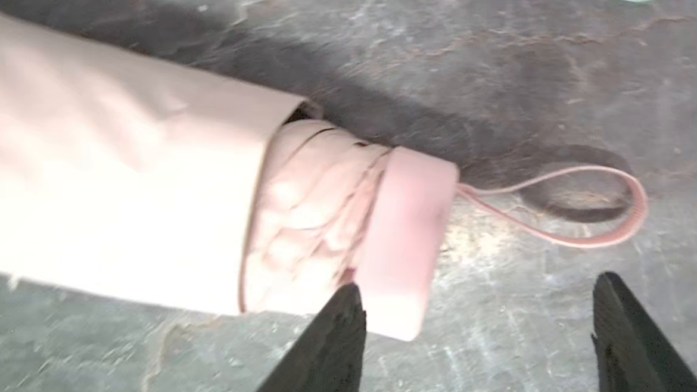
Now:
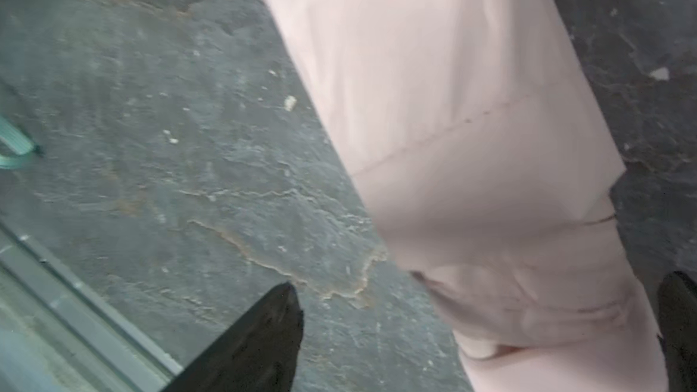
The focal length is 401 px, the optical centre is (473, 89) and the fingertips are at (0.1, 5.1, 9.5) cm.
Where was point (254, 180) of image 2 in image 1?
[6, 374]
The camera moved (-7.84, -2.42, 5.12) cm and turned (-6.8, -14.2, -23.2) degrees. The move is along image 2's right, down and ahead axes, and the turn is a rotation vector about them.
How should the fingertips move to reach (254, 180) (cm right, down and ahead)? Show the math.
Match in image 1: (6, 374)
Lens distortion: small
With the camera's turn undone = (6, 374) rotated by (6.8, 14.2, 23.2) degrees = (159, 123)
Shift in x = 159 − 254 = -95 px
Pixels from centre = 159 − 473 = -314 px
Depth = (focal length × move right − pixels from centre × move ahead) / shift = (401 × (-7.84) − (-314) × 5.12) / (-95) = (-3143.84 − (-1607.68)) / (-95) = -1536.16 / (-95) = 16.2 cm
Right of the camera ≈ -8.9 cm
Down from the camera ≈ 3.4 cm
Offset = (right, down, depth) − fingertips = (-8.9, 3.4, 16.2) − (0.1, 5.1, 9.5) = (-9.0, -1.7, 6.7) cm
Between the fingers? no
